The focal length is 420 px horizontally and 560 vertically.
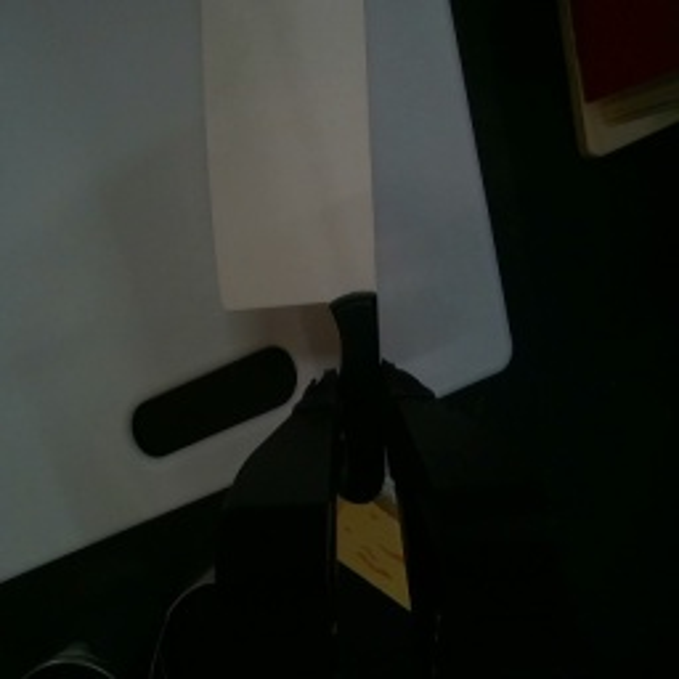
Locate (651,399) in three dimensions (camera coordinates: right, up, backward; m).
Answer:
(0.159, -0.024, -0.212)

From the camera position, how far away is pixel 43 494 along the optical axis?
0.186 metres

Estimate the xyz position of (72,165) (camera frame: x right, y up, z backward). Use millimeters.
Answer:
(-111, 53, -171)

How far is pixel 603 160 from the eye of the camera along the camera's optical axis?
0.194 meters

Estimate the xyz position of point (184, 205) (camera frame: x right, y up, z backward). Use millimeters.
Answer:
(-66, 42, -175)

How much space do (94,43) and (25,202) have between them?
0.187 ft

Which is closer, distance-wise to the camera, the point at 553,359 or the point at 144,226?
the point at 144,226

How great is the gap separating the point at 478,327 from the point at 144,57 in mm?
168

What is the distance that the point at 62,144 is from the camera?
0.558 feet

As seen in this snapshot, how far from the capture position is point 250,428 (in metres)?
0.188

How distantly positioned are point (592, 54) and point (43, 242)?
0.237 metres

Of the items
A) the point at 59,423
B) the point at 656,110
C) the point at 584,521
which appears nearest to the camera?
the point at 656,110

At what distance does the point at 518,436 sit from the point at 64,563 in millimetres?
225

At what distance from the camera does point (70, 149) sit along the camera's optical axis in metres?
0.170

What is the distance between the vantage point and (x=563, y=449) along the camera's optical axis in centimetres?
21.3

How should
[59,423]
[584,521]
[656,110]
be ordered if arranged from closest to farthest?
[656,110] → [59,423] → [584,521]

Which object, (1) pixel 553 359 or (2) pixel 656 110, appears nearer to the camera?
(2) pixel 656 110

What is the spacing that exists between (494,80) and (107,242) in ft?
0.583

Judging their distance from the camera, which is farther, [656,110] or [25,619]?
[25,619]

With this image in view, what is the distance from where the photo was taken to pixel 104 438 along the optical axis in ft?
0.606

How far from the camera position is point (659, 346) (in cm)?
20.8

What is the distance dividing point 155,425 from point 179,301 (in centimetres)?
4.4

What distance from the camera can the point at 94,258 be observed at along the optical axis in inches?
6.90
